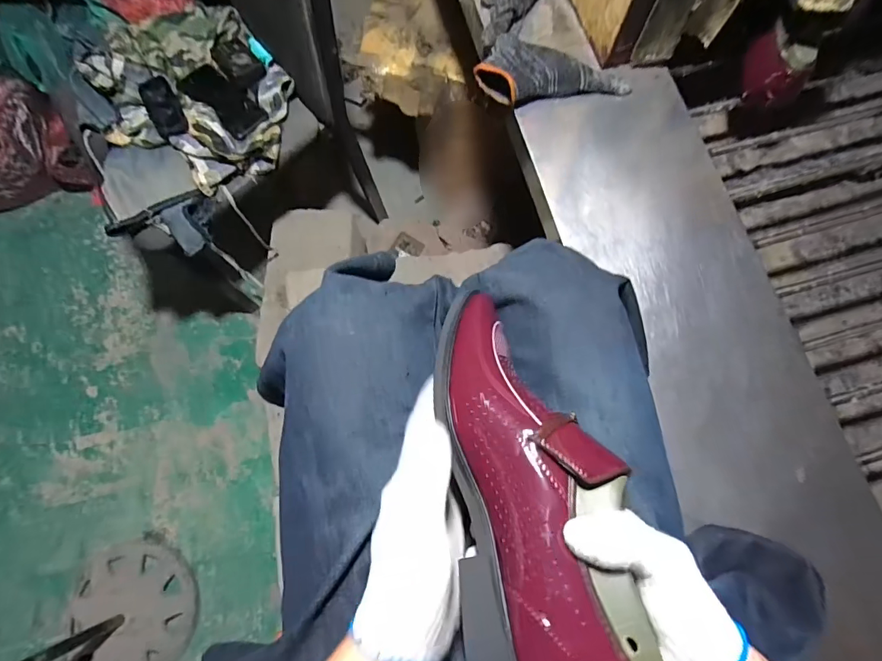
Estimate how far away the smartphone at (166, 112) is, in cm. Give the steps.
Edges: (151, 77), (176, 135)
Real size across the view: about 11.1 cm
Apparent size = sqrt((176 - 151)^2 + (135 - 77)^2) = 63 px
Focal length: about 450 px
Depth = focal length * real size / apparent size = 450 * 11.1 / 63 = 79.3 cm
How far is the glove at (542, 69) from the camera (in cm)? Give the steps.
Edges: (492, 46), (628, 94)
Real size across the view: about 17.5 cm
Apparent size = sqrt((628 - 492)^2 + (94 - 46)^2) = 144 px
Depth = focal length * real size / apparent size = 450 * 17.5 / 144 = 54.7 cm
